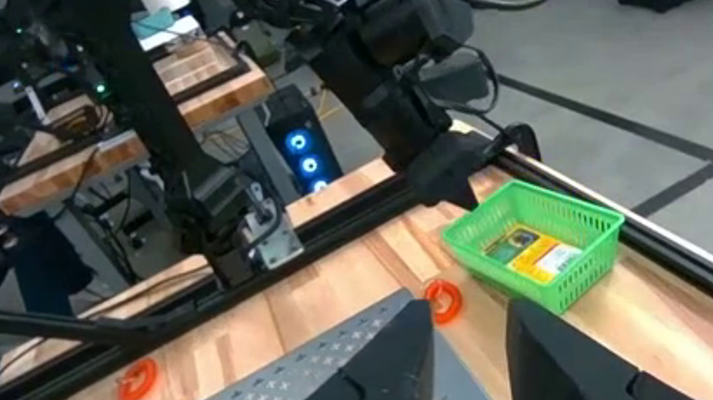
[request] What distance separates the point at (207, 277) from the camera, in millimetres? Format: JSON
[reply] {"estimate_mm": 769}
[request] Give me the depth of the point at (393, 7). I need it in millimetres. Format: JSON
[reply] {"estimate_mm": 422}
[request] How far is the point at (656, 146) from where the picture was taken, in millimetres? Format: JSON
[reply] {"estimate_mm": 2076}
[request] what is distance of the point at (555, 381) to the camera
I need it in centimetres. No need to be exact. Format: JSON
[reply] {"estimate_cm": 7}
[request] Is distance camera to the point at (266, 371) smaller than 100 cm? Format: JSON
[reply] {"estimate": true}
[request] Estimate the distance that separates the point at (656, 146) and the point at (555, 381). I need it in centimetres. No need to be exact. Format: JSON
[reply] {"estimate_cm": 231}
